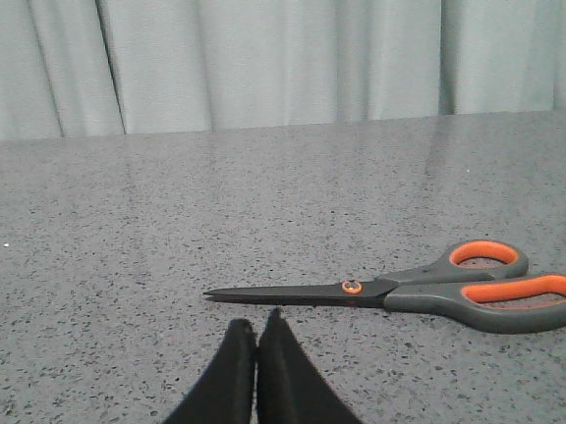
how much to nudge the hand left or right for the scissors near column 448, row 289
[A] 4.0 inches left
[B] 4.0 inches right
[B] 4.0 inches right
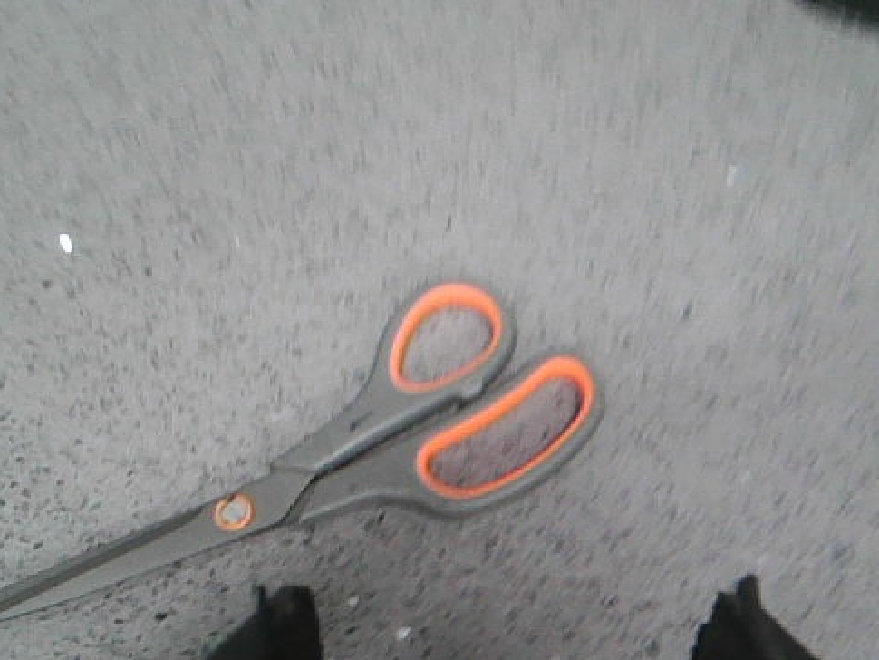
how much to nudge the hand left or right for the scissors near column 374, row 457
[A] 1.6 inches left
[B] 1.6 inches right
[A] 1.6 inches left
